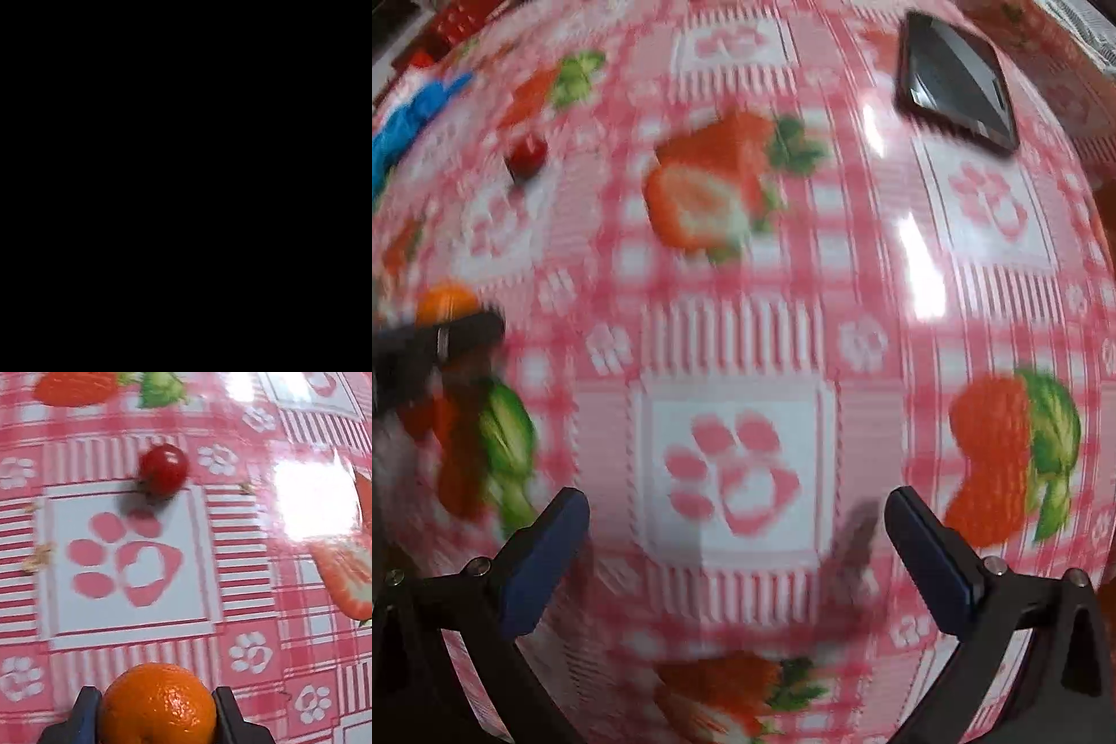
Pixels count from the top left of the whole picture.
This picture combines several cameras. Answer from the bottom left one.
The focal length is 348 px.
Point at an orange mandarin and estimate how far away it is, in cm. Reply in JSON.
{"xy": [157, 719], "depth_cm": 9.9}
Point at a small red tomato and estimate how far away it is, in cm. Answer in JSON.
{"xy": [165, 470], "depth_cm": 13.5}
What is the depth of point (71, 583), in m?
0.14
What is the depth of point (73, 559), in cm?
14.4
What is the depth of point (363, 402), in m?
0.18
